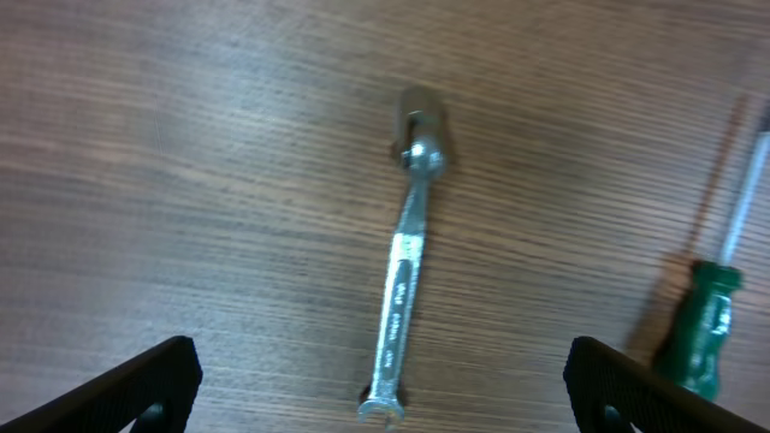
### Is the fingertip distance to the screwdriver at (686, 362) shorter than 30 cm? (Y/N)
Y.

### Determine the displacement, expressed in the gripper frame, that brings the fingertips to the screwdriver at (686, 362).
Right 12.1 cm, down 4.8 cm, forward 4.3 cm.

